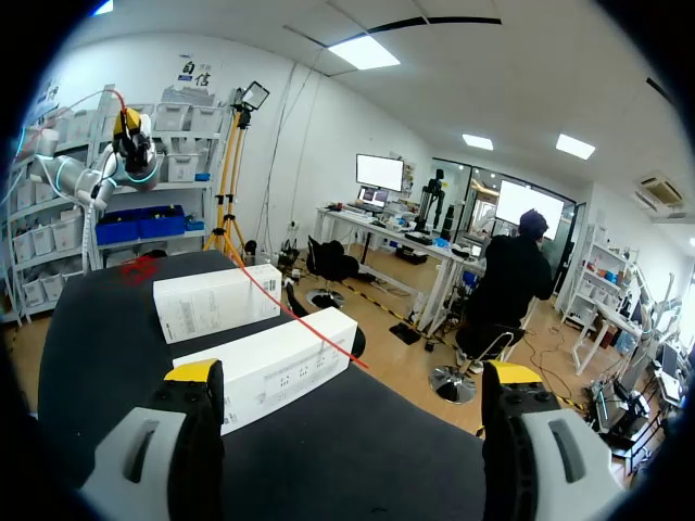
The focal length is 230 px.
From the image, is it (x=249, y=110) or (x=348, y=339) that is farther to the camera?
(x=249, y=110)

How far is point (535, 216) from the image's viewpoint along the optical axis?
1013mm

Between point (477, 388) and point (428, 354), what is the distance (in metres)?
0.490

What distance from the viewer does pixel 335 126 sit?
9.558ft

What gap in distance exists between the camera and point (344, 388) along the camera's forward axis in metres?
0.355

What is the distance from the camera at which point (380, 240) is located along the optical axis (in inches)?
170.78

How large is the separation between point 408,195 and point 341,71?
3505mm

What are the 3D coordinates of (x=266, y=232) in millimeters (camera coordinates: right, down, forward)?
(-1094, -415, 2730)

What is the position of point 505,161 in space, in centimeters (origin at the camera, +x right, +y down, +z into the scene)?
(352.0, -241.6, 402.6)

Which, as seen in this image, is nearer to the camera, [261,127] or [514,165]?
[261,127]

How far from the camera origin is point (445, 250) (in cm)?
170.1

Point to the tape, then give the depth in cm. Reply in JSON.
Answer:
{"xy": [314, 330], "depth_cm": 31.7}

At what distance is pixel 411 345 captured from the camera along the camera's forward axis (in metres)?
1.725

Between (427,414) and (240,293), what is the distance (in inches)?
16.37

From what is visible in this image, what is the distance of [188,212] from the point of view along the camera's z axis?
1.875m

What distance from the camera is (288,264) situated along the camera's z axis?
262.6 cm

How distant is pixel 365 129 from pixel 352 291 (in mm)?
2756

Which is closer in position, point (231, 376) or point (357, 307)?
point (231, 376)
